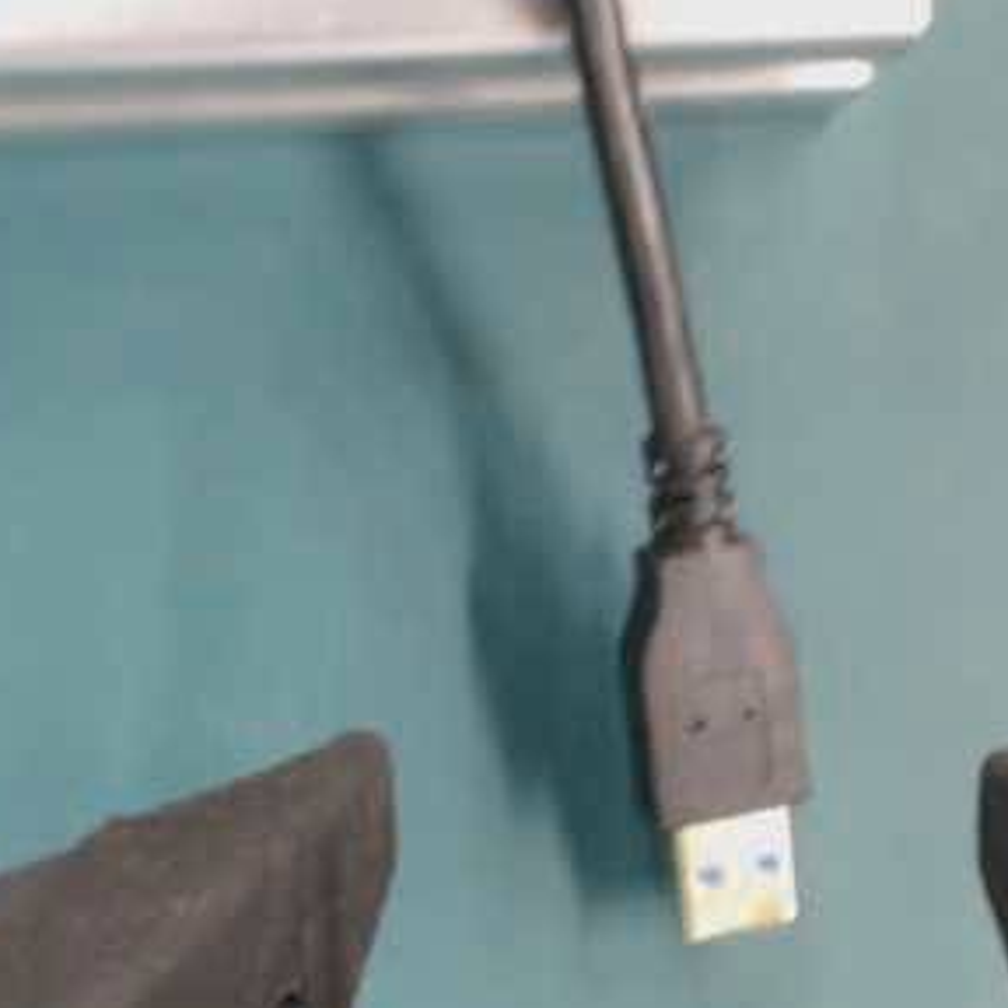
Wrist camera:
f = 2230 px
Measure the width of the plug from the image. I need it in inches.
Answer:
0.6in
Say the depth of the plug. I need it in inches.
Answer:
8.3in
